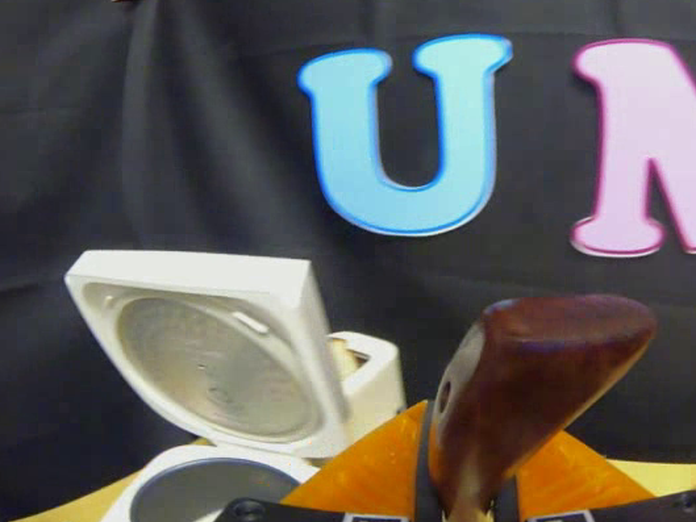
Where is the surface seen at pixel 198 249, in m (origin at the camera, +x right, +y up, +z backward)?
(-0.269, 0.017, -0.720)

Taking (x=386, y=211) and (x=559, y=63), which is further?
(x=386, y=211)

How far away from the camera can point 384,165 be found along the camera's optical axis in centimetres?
56.9

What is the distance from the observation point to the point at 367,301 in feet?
2.200

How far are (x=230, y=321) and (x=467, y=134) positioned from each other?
38.8 cm

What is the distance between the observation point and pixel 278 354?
289mm

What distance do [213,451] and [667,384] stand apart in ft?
1.961

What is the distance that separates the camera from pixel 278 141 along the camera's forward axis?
0.618m

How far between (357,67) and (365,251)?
304 mm

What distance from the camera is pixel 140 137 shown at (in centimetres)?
68.6

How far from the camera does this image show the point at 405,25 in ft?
1.552

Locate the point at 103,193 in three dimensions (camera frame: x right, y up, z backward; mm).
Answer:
(-498, 126, -729)

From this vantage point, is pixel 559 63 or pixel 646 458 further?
pixel 646 458

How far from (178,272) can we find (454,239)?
39.3 centimetres

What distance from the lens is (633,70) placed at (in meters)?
0.359

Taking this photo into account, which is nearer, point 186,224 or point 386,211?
point 386,211

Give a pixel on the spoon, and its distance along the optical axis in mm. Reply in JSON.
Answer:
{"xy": [525, 374], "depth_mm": 62}

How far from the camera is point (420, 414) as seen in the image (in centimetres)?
12.9
